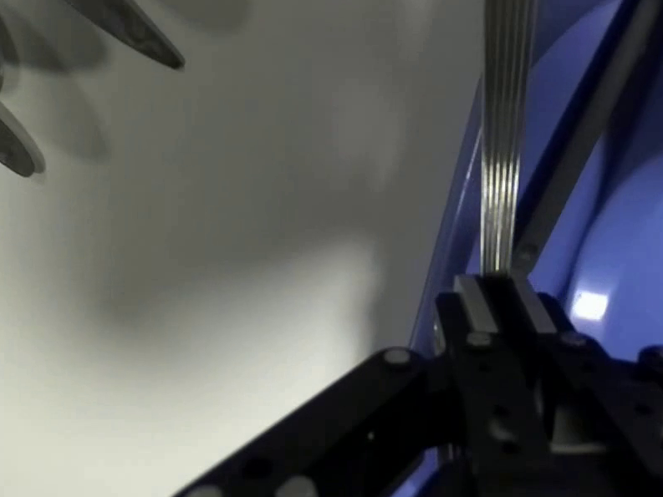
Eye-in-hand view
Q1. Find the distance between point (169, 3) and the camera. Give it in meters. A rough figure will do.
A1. The depth is 0.22 meters.

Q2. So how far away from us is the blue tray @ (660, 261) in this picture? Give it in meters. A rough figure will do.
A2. 0.23 meters or so.

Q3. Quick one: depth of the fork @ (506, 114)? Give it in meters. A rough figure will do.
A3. Depth: 0.15 meters.

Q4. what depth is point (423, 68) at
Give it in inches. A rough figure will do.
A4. Its depth is about 8 inches.

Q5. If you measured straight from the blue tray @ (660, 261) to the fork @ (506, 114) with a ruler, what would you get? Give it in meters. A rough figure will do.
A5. Roughly 0.13 meters in a straight line.

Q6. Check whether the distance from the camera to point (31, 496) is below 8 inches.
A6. no

